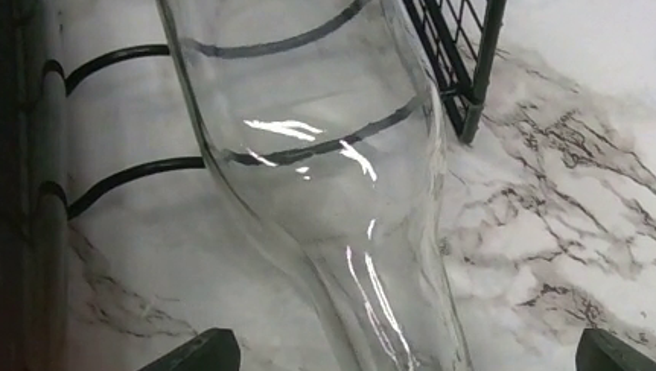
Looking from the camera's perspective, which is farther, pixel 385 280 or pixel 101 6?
pixel 101 6

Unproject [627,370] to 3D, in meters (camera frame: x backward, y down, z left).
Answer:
(-0.104, 0.031, -0.051)

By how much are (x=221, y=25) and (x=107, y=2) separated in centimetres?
4.0

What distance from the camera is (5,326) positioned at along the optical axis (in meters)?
0.150

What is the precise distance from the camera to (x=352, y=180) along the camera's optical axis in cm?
19.1

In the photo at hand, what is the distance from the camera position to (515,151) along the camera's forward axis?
0.684 feet

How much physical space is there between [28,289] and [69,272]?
47mm

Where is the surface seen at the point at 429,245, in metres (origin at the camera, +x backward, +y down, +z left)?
(-0.187, 0.017, -0.030)

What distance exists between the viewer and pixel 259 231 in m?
0.194

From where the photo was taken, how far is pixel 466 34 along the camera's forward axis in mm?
205

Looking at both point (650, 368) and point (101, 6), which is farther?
point (101, 6)

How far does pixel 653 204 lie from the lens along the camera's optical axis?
0.650 ft

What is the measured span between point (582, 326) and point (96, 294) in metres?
0.142

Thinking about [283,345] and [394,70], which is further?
[394,70]

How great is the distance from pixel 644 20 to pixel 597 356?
0.493ft

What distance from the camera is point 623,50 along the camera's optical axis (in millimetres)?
221

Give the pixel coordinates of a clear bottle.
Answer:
(393, 272)

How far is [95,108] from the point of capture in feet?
0.727
